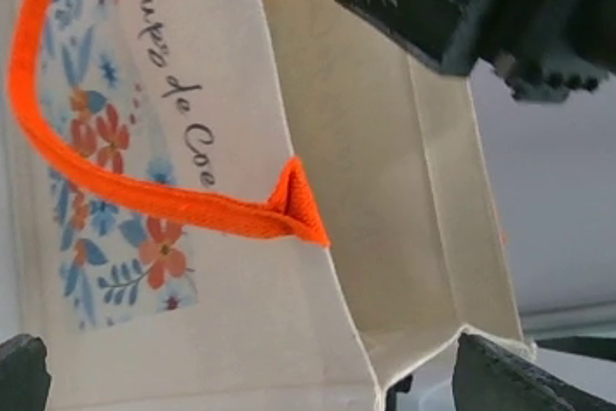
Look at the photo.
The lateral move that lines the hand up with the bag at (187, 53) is 0.031 meters left.
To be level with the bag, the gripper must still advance 0.185 meters.
